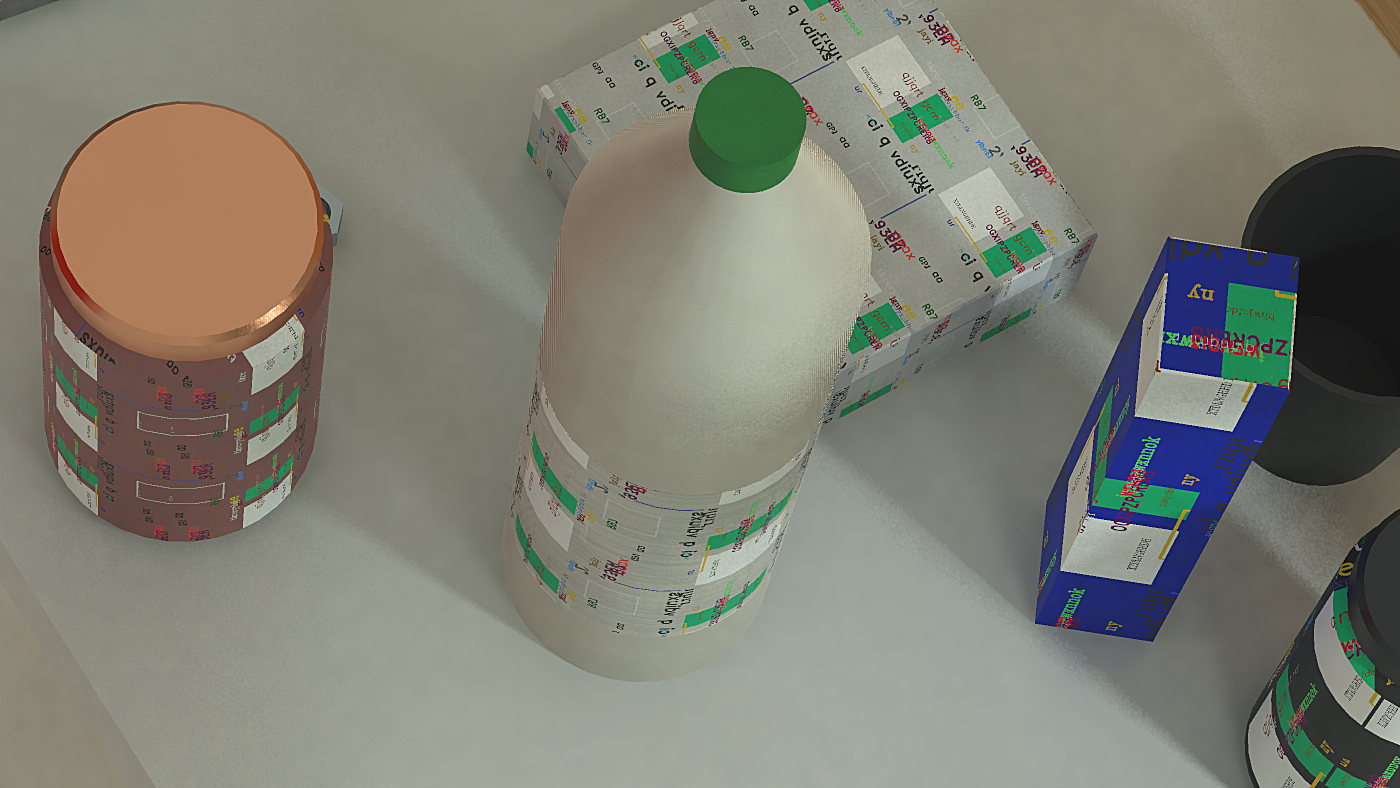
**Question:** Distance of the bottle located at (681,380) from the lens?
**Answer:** 1.32 meters

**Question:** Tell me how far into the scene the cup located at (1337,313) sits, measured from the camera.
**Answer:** 1.61 meters

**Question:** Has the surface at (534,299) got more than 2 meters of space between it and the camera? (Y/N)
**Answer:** N

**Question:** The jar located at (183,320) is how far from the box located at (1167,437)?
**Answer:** 0.29 meters

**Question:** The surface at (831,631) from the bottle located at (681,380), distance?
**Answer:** 0.25 meters

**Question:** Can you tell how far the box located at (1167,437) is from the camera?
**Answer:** 1.41 meters

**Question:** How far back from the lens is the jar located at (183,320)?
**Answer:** 1.40 meters

